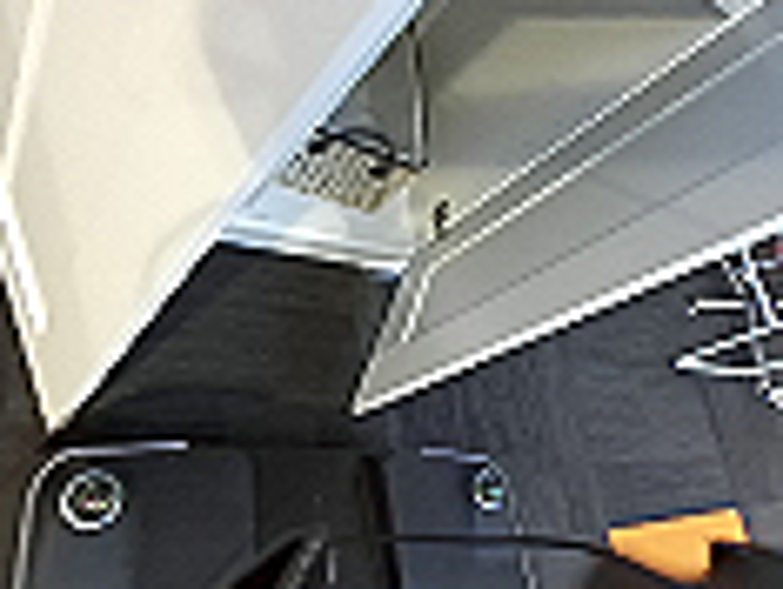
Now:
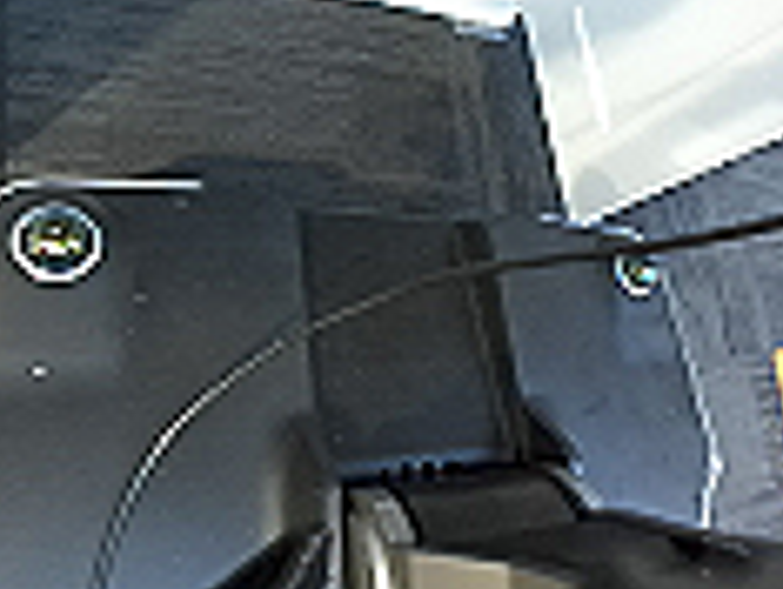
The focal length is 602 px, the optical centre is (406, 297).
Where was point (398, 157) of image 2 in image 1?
[315, 380]
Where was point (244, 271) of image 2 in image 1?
[214, 511]
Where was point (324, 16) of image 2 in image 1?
[264, 270]
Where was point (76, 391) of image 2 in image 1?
out of view
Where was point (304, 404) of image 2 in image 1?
out of view
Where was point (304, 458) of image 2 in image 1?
out of view
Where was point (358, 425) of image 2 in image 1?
out of view
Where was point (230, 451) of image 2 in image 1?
out of view
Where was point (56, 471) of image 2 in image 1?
out of view
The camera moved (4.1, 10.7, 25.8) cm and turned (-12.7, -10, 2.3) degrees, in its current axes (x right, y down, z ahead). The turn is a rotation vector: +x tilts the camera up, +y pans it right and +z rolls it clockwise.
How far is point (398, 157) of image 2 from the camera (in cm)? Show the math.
Match in image 1: (315, 380)
Lens distortion: small
Without the rotation = (315, 380) rotated by (12.7, 10, -2.3) degrees = (422, 247)
Parallax in y = 247 − 157 = 90 px
Pixels from centre = 247 − 297 = -50 px
Depth = (focal length × move down − pixels from centre × move ahead) ÷ parallax = (602 × 10.7 − (-50) × 25.8) ÷ 90 = (6441.4 − (-1290)) ÷ 90 = 7731.4 ÷ 90 = 85.9 cm
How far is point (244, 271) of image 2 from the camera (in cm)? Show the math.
Match in image 1: (214, 511)
Lens distortion: small
Without the rotation = (214, 511) rotated by (12.7, 10, -2.3) degrees = (337, 369)
Parallax in y = 369 − 271 = 98 px
Pixels from centre = 369 − 297 = 72 px
Depth = (focal length × move down − pixels from centre × move ahead) ÷ parallax = (602 × 10.7 − 72 × 25.8) ÷ 98 = (6441.4 − 1857.6) ÷ 98 = 4583.8 ÷ 98 = 46.8 cm
